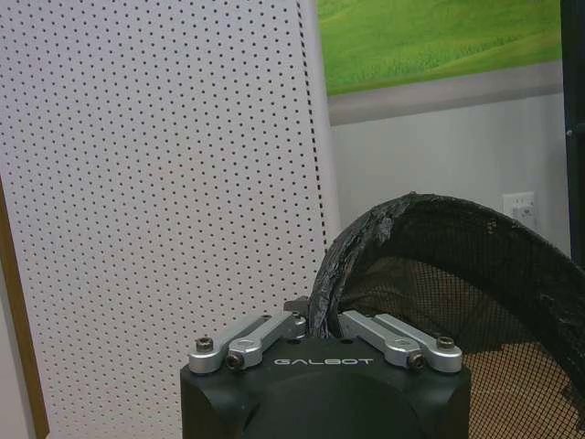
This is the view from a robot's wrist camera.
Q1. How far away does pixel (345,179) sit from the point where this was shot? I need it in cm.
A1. 103.4 cm

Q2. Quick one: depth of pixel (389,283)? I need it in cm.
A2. 28.6 cm

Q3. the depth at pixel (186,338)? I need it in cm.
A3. 57.2 cm

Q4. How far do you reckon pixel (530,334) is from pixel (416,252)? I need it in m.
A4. 0.109 m

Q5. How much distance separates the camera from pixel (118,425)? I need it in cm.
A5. 60.1 cm

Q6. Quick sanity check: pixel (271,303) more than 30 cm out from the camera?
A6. Yes

